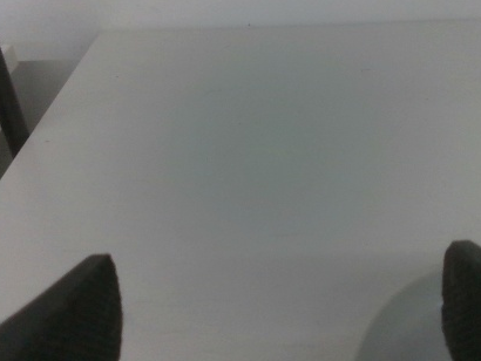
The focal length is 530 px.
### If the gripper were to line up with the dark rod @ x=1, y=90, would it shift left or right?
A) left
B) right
A

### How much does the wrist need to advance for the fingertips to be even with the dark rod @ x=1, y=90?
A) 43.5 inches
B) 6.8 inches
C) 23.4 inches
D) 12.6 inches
D

